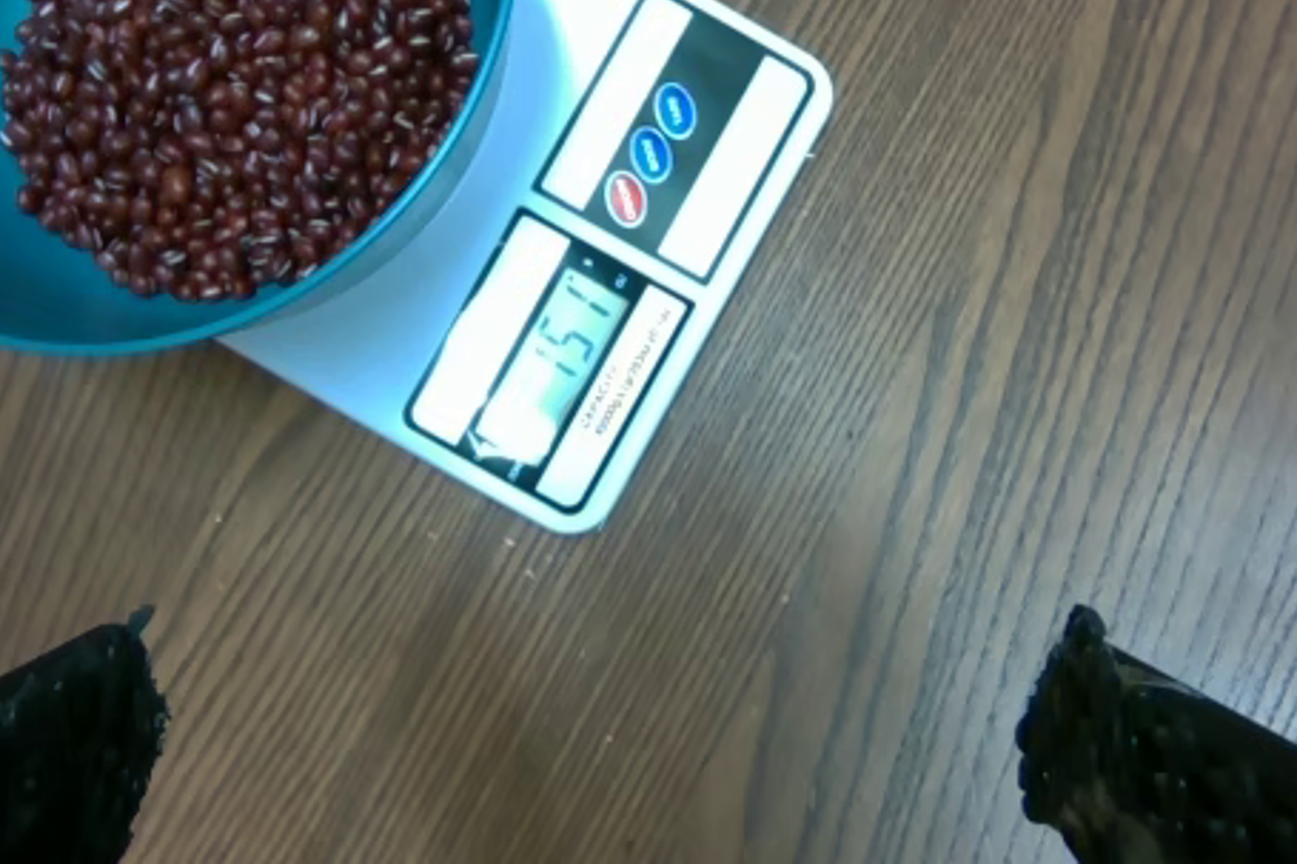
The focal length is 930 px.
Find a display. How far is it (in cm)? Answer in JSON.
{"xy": [580, 320], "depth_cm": 25.4}
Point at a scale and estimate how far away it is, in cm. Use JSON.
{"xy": [508, 355], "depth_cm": 25.4}
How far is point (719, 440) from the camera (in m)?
0.264
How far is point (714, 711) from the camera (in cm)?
25.6
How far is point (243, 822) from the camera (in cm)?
26.0
